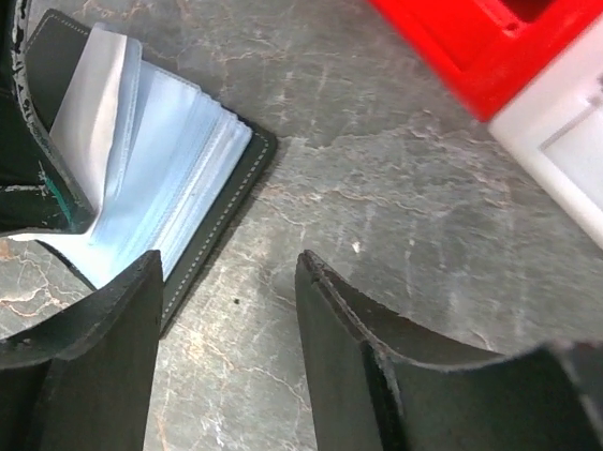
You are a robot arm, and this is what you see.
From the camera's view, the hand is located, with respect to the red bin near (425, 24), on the left.
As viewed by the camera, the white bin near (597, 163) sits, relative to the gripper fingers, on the right.
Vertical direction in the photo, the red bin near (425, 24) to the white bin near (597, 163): down.
